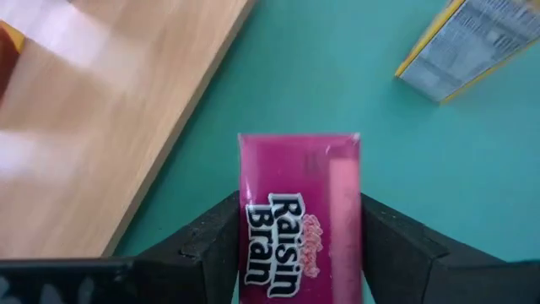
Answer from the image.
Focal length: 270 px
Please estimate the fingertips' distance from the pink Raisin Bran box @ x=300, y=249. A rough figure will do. Close to 0.03 meters.
